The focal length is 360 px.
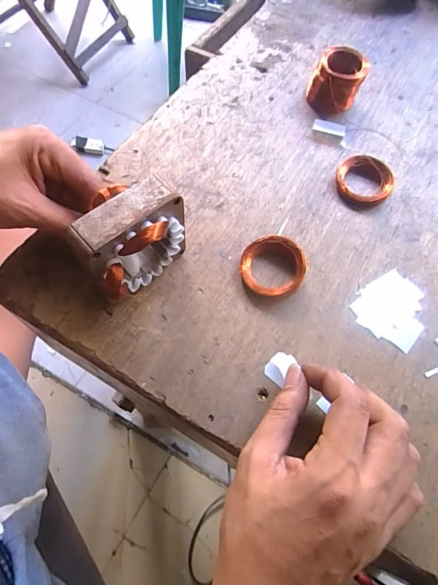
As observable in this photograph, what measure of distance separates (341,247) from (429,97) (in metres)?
0.238

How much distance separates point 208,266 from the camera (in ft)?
0.984

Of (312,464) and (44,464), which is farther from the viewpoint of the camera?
(44,464)

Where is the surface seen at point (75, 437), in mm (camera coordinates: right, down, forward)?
(-271, 272, 685)

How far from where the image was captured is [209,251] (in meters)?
0.306

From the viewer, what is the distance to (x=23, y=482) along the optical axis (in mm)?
372

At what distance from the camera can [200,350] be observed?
0.267 metres

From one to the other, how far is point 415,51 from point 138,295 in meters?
0.449

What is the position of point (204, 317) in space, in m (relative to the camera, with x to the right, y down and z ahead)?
(-0.011, 0.019, 0.279)

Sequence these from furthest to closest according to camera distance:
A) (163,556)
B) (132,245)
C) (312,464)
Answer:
(163,556), (132,245), (312,464)

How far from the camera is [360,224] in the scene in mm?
323

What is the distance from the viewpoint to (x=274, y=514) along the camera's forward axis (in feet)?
0.601

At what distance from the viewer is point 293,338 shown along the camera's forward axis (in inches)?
10.78

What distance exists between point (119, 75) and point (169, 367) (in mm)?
1554

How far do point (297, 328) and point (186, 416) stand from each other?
104 millimetres

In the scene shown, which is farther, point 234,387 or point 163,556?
point 163,556

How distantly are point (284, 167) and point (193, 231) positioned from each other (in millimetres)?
114

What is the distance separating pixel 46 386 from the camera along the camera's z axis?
726 millimetres

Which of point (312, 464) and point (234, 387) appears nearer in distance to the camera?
point (312, 464)

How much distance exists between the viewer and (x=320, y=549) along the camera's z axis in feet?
0.579

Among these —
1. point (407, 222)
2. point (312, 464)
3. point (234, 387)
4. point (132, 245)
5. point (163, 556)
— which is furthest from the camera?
point (163, 556)

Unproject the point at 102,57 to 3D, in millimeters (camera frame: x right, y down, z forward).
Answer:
(-466, -940, 1456)

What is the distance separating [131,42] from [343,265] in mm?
1671
